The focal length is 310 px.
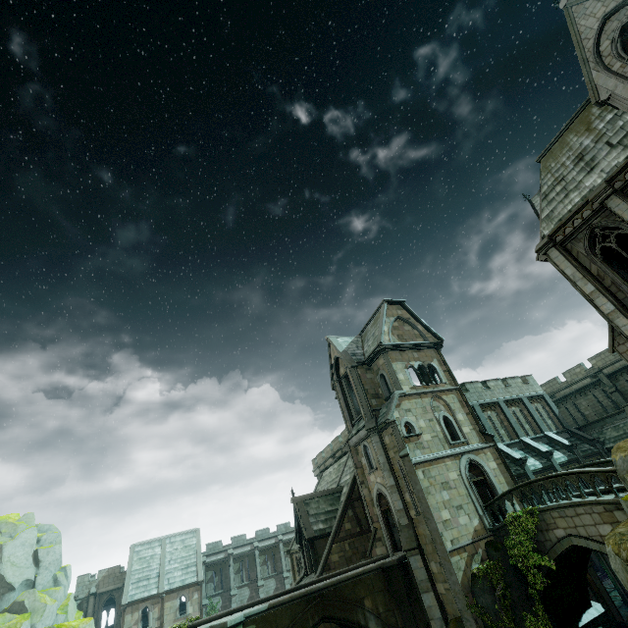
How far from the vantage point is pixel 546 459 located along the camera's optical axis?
25.1m

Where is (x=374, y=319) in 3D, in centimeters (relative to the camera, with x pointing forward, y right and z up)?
(2941, 565, -51)

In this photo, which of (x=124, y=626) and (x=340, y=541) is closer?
(x=340, y=541)

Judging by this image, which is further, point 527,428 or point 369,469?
point 527,428

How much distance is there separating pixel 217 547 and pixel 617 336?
5600 centimetres

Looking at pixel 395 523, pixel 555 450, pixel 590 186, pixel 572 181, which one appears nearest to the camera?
pixel 590 186

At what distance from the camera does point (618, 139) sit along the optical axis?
15.9 m

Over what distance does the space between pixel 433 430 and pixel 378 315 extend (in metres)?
10.7

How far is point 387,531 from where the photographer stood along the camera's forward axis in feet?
71.2

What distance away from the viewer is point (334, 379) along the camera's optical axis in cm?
2906

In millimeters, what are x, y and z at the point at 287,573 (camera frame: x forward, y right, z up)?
(45375, -3758, -37505)

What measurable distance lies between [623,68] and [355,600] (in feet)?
95.8

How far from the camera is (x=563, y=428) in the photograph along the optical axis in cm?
2959

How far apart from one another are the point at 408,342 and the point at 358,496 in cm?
1417

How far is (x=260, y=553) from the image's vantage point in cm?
4625

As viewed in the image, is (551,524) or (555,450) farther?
(555,450)

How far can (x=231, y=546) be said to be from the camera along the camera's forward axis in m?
48.6

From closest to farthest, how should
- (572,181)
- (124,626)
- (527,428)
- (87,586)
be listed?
(572,181), (527,428), (124,626), (87,586)

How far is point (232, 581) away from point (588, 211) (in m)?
56.0

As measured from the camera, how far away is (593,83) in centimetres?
1540

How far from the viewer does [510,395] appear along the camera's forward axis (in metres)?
29.9

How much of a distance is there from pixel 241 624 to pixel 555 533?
15664mm

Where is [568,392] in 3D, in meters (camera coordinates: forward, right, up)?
(33.66, 27.29, -8.47)
